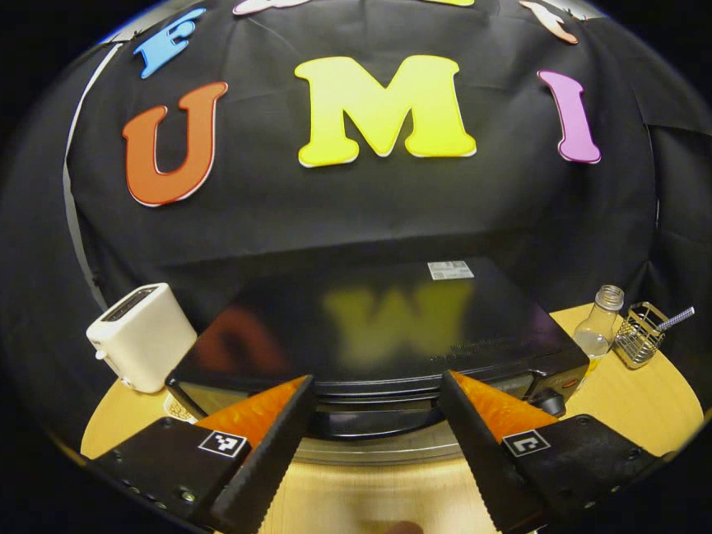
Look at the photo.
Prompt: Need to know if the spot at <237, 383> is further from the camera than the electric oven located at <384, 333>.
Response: no

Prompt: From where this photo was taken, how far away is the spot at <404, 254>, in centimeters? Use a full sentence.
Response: The distance between the lens and the spot at <404, 254> is 46.4 cm.

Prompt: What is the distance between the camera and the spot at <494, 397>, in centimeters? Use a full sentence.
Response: Measured from the camera, the spot at <494, 397> is 9.5 cm away.

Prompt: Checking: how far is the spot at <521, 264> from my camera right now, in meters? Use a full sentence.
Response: The distance from the camera to the spot at <521, 264> is 0.473 m.

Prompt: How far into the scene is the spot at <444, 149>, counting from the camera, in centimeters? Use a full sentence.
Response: The camera sees the spot at <444, 149> at a depth of 40.7 cm.

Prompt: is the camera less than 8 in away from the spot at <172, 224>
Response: no

